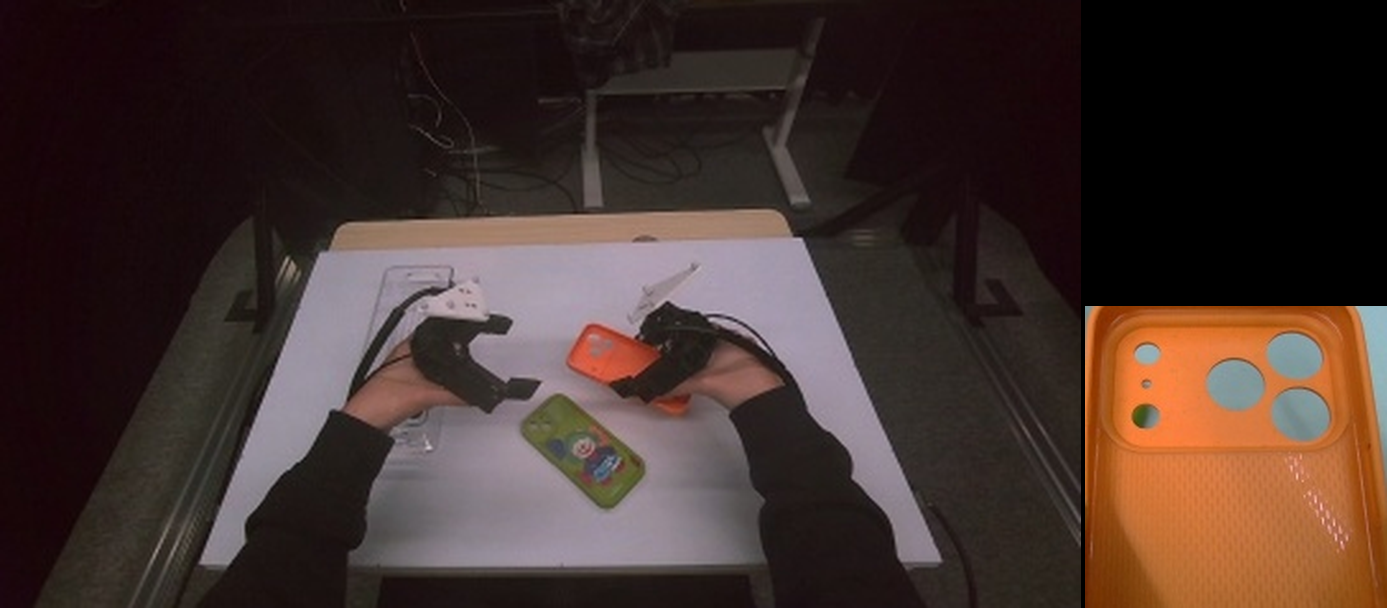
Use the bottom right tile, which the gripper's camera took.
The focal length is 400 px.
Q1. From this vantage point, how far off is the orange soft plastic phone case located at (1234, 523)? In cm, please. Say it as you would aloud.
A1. nine centimetres

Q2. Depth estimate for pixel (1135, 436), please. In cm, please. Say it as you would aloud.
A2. ten centimetres

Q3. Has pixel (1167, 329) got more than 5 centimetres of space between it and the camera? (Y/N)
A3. Y

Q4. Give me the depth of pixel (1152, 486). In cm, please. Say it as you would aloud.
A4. nine centimetres

